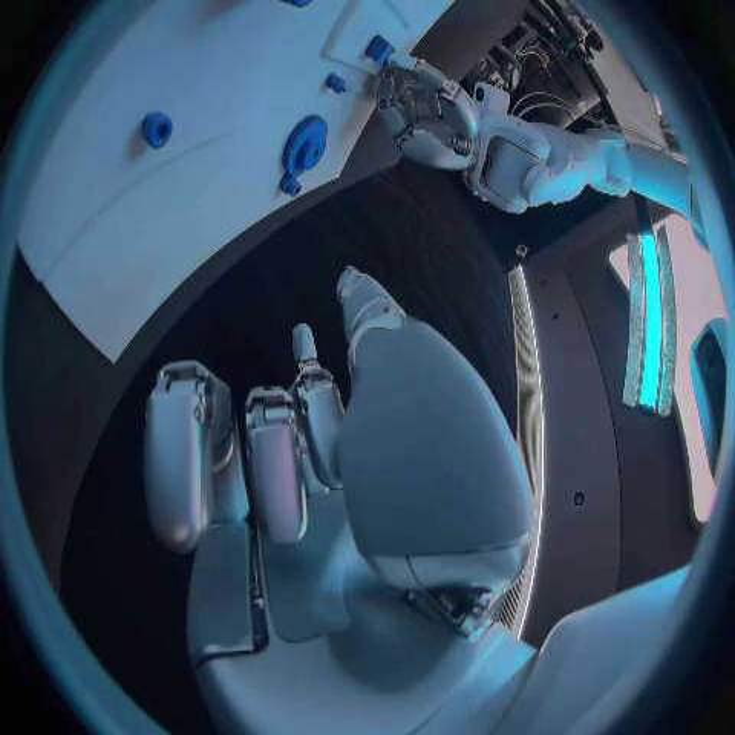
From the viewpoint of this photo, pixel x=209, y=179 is 0.11m away.
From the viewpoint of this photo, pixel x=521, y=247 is 1.83m away.
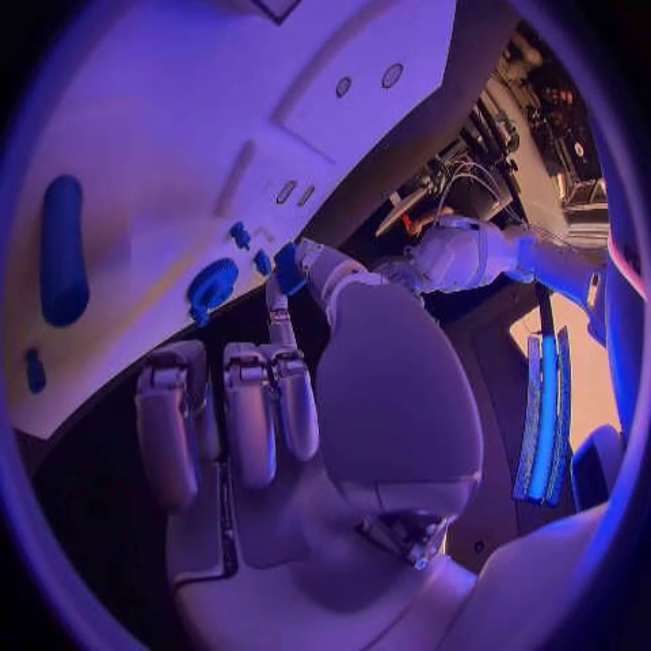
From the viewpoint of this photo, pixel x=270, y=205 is 0.15m away.
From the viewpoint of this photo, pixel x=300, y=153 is 0.12m away.
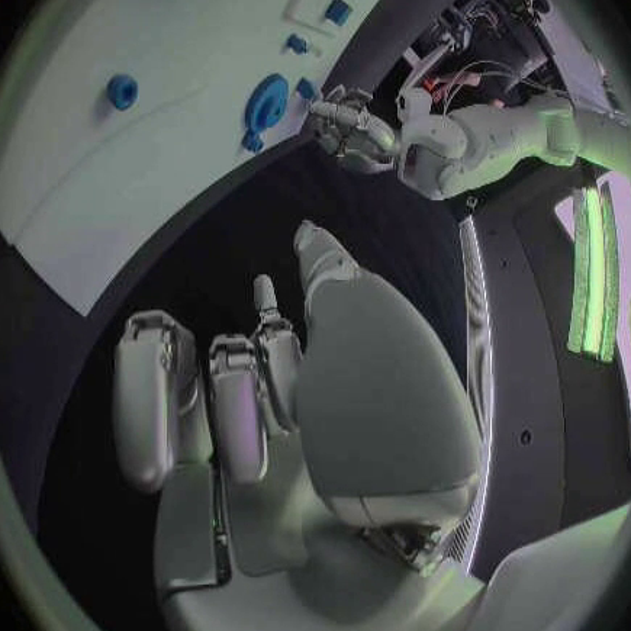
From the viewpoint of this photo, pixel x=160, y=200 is 0.14m away.
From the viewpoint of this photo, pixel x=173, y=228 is 0.21m away.
